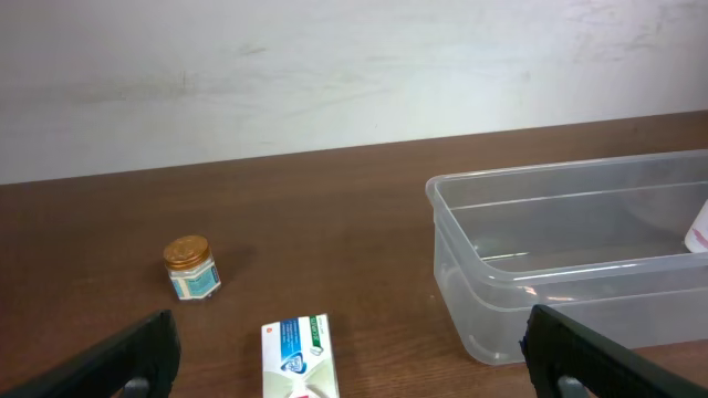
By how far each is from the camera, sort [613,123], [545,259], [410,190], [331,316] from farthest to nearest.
1. [613,123]
2. [410,190]
3. [545,259]
4. [331,316]

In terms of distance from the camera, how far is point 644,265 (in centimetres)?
21.2

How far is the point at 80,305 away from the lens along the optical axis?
340mm

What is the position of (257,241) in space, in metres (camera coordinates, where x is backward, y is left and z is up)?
(-0.411, 0.113, -0.048)

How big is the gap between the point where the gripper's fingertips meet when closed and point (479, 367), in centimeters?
21.2

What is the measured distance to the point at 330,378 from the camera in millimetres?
237

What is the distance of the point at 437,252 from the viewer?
0.31 m

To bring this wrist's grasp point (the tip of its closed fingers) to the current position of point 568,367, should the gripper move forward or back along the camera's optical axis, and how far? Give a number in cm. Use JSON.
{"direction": "back", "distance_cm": 1.8}

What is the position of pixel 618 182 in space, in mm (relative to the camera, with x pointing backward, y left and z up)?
(-319, -236, 15)

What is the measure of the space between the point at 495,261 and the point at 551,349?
0.28 meters

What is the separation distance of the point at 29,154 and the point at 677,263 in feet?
2.64

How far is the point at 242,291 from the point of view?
1.129 feet

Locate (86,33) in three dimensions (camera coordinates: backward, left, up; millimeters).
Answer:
(-503, 381, 236)

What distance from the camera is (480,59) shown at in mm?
602

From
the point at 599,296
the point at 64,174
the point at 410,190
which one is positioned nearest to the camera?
the point at 599,296

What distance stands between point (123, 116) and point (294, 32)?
11.86 inches

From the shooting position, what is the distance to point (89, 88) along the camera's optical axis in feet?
1.76

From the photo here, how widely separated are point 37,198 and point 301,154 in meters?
0.40

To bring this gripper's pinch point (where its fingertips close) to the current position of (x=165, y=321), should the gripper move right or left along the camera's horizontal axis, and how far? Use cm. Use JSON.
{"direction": "left", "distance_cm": 4.7}

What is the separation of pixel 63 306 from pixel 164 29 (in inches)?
15.37

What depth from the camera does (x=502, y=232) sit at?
33.3 centimetres

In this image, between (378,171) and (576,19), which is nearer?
(378,171)

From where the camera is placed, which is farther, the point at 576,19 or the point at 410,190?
the point at 576,19

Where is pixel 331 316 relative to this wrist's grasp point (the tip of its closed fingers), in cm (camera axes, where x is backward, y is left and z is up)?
(-21.7, 2.1, -6.8)

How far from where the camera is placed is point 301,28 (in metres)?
0.54

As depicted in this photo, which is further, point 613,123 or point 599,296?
point 613,123

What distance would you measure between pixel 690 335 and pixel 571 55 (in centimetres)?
52.6
